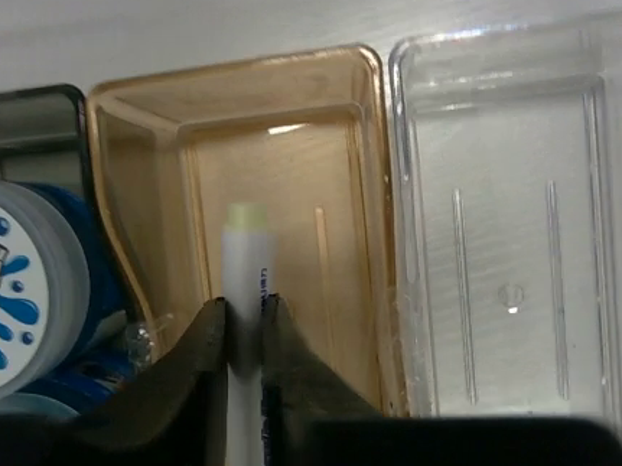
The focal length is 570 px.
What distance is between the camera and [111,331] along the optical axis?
0.181 m

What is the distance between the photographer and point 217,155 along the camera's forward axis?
0.214m

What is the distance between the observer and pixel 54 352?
0.153 metres

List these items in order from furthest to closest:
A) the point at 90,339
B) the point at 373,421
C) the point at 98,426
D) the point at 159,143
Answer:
the point at 159,143
the point at 90,339
the point at 98,426
the point at 373,421

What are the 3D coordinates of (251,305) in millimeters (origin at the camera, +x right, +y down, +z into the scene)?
(-15, 18, 145)

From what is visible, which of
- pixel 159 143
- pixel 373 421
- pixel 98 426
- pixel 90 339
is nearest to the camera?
pixel 373 421

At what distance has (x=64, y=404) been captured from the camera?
0.523 ft

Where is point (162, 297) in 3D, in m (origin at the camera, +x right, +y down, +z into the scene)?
(-0.050, 0.022, 0.188)

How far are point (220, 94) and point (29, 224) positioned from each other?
0.210 feet

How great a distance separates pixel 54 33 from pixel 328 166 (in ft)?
0.395

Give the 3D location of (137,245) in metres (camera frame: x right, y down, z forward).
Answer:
(-0.053, 0.004, 0.171)

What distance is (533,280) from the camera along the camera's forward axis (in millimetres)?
212

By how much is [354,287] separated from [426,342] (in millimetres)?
34

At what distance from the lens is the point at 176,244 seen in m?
0.208

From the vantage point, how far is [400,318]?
0.172 metres

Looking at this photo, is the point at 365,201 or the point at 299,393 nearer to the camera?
the point at 299,393

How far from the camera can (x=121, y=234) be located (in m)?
0.163

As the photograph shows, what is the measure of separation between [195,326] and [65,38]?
15.6 centimetres

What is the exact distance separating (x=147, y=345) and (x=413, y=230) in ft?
0.337

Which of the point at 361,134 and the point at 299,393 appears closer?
the point at 299,393

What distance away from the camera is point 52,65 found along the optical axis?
21.8 centimetres

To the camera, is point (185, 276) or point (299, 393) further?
point (185, 276)

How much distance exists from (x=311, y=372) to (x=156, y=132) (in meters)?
0.128
